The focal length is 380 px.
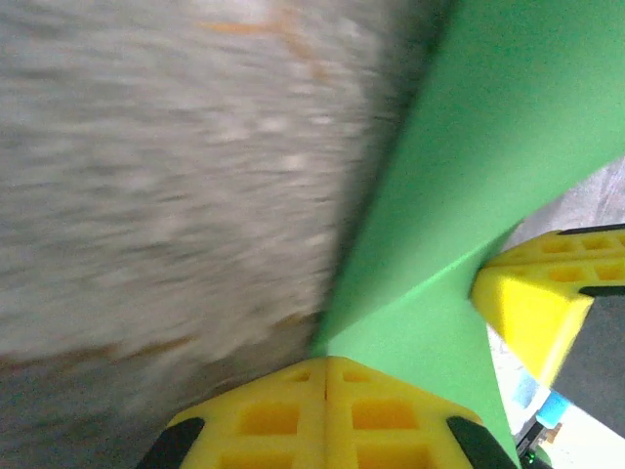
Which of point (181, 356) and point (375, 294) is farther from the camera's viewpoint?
point (375, 294)

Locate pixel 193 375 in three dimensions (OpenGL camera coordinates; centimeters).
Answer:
(-2.2, -2.5, -6.7)

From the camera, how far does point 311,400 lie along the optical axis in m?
0.069

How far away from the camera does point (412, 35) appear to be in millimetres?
71

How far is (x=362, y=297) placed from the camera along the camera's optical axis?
0.282 ft

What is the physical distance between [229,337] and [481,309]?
0.339 ft

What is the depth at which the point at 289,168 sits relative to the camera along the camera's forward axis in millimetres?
64

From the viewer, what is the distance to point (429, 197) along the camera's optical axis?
85 millimetres

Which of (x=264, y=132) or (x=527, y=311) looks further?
(x=527, y=311)

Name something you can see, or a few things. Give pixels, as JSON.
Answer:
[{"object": "sheet", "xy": [488, 147]}]

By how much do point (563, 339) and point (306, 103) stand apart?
10.5 centimetres

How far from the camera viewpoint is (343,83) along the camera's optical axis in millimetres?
64

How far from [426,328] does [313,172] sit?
0.079 meters

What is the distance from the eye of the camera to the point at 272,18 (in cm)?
5.2

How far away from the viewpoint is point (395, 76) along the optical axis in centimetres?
7.2

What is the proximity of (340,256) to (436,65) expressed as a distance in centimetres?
4.4

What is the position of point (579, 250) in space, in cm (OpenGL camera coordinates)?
(9.0, -0.5, -13.1)
